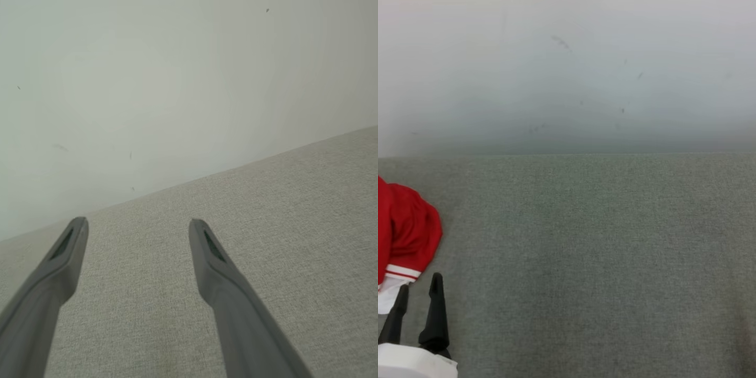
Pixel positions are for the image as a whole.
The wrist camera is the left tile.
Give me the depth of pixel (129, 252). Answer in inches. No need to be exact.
about 11 in
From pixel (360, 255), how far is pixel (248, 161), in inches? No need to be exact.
about 20 in
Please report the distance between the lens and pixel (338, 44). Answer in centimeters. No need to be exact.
about 60 cm
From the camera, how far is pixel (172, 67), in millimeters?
about 564 mm
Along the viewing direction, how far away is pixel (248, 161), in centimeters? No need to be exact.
about 71 cm
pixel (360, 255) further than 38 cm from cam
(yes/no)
no
